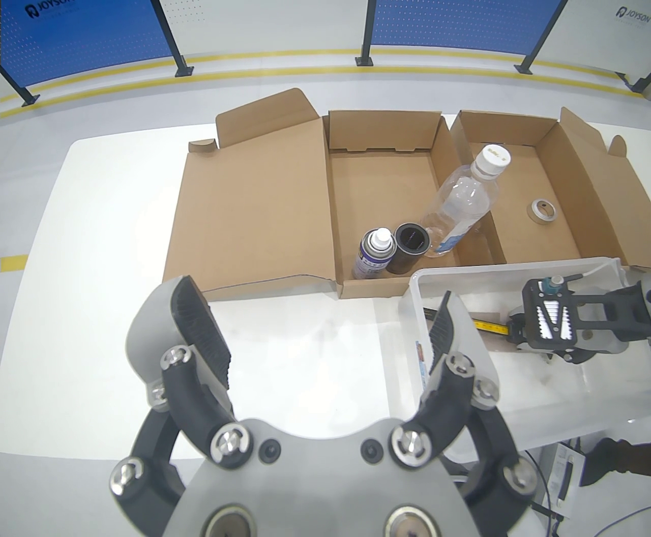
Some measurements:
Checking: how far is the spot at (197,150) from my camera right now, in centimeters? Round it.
47 cm
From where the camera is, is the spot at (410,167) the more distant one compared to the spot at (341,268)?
yes
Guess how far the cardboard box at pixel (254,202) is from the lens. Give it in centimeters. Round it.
39 cm
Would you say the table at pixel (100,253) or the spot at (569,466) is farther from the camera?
the table at pixel (100,253)
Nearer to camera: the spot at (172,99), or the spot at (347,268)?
the spot at (347,268)
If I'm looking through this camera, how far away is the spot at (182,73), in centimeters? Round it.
190 cm
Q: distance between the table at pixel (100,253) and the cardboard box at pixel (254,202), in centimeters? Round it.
28 cm
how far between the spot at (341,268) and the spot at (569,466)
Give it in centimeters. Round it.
42 cm
